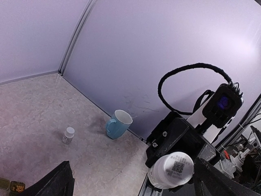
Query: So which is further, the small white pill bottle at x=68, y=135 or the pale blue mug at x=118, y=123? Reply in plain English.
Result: Given the small white pill bottle at x=68, y=135 and the pale blue mug at x=118, y=123, the farther one from the lens is the pale blue mug.
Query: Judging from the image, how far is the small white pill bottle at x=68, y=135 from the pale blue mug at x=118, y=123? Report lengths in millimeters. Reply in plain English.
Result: The Euclidean distance from the small white pill bottle at x=68, y=135 to the pale blue mug at x=118, y=123 measures 195 millimeters.
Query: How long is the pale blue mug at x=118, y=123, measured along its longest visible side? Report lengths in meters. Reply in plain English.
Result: Physically, the pale blue mug at x=118, y=123 is about 0.13 meters in length.
